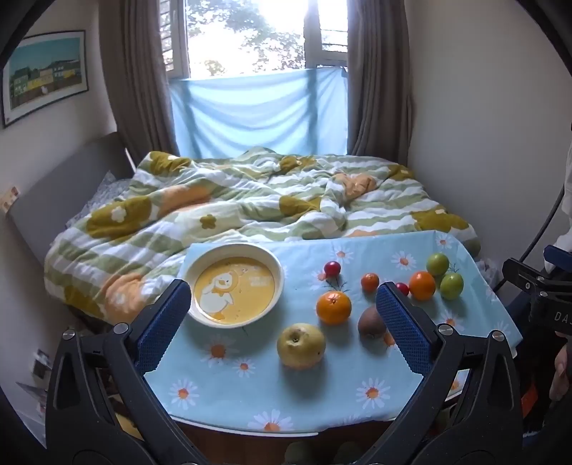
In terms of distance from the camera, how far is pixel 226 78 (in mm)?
1291

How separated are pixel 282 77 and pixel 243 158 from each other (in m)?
0.66

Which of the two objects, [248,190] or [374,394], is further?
[248,190]

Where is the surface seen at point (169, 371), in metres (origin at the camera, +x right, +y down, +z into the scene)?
(-0.191, 0.253, 0.261)

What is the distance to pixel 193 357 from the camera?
289mm

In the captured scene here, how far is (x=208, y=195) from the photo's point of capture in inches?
38.97

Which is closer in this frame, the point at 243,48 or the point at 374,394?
the point at 374,394

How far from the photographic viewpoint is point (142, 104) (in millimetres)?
1122

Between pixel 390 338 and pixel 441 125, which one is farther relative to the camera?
pixel 441 125

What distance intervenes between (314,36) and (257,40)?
1.306ft

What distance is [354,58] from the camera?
42.28 inches

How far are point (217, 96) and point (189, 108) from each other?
24.2 cm

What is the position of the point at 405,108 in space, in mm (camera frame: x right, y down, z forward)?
(818, -743, 1187)

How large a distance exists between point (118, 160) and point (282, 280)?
5.185 feet

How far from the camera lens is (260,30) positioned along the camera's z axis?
43.91 inches

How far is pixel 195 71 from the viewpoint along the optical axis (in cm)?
125.8

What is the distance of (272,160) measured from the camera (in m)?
1.30
